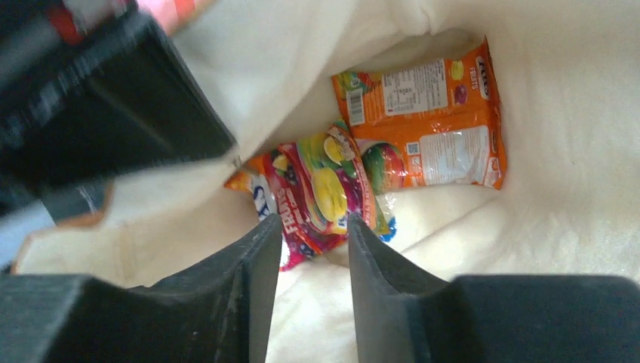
Taken left-right from the claw, the orange printed snack packet @ (420, 110) is located 9.7 cm right.
In the pointing direction, the distance still to close between the jaws and the orange printed snack packet @ (420, 110) is 17.4 cm.
